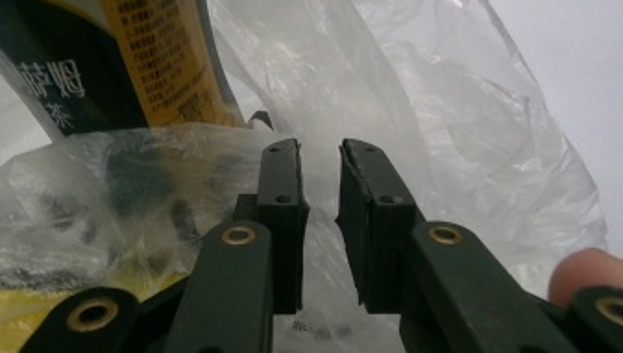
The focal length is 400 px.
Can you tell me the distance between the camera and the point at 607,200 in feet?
0.501

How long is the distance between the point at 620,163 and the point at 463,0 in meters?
0.123

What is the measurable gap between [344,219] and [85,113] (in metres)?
0.064

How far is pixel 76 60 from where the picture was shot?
0.252 feet

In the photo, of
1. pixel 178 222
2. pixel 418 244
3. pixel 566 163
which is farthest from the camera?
pixel 566 163

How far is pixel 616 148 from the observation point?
16.6 cm

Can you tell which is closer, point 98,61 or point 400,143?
point 98,61

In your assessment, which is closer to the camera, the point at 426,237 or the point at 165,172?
the point at 426,237

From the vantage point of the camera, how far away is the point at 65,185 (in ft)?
0.315

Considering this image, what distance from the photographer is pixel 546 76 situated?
0.634 feet

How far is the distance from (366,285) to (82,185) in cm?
7.3

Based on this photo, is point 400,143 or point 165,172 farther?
point 400,143

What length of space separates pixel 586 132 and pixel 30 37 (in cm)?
19.6

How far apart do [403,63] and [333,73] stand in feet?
0.122

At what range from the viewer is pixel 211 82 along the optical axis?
0.340ft

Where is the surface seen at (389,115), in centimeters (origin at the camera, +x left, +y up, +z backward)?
(-3.4, 2.7, -17.5)

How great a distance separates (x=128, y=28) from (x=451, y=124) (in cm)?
13.7

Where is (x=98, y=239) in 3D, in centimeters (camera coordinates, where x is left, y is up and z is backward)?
(4.9, -1.4, -9.0)

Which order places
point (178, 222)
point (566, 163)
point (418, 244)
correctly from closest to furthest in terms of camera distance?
1. point (418, 244)
2. point (178, 222)
3. point (566, 163)

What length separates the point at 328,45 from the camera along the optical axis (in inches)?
7.91

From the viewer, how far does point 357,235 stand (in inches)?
3.33

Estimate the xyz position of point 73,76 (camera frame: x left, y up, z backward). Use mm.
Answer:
(49, 21, -80)

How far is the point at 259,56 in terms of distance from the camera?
0.653 ft
